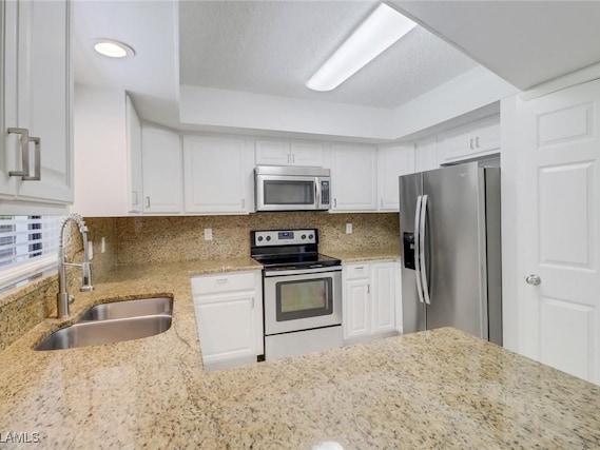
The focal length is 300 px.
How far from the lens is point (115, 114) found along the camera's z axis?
1809 millimetres

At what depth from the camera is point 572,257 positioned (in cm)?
164

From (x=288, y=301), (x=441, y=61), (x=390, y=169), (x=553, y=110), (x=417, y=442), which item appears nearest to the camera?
(x=417, y=442)

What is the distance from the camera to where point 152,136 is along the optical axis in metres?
2.42

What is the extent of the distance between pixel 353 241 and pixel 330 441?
314 centimetres

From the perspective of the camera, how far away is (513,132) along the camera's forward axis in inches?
78.0

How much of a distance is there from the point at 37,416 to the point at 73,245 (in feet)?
4.53

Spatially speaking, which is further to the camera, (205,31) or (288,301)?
(288,301)

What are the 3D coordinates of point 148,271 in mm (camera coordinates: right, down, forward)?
(-1235, 376, 2496)

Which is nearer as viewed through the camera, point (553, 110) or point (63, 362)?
point (63, 362)

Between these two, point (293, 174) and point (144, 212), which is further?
point (293, 174)

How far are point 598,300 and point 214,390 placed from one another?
191 centimetres

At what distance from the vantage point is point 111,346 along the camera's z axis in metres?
1.05

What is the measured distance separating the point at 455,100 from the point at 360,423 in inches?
100

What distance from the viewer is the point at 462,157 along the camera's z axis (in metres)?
2.65

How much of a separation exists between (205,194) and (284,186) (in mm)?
720

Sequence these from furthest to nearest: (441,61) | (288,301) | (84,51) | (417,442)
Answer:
(288,301) > (441,61) > (84,51) > (417,442)

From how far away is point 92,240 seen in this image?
2.07 m

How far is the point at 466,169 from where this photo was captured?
206cm

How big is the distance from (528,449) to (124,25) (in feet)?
5.55

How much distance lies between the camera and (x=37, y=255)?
1.46 meters

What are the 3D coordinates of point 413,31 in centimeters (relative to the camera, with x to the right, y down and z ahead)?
(65, -111, 173)

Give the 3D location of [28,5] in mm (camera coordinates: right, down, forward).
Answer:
(-581, -471, 660)
